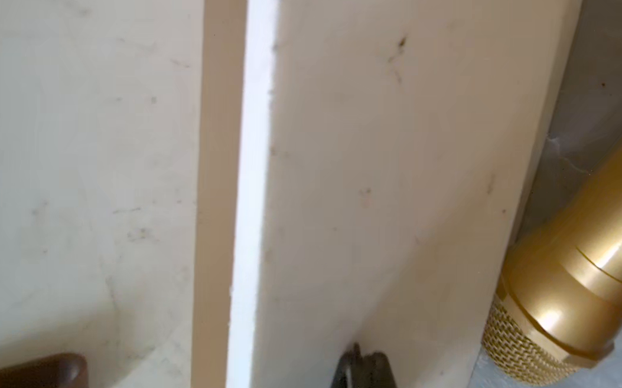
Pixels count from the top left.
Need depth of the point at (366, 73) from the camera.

6.9 cm

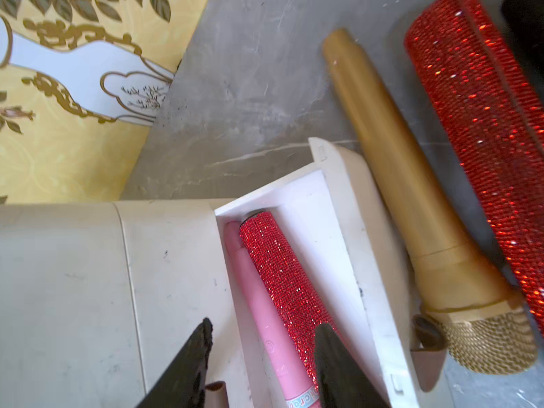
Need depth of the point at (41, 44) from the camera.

28.5 cm

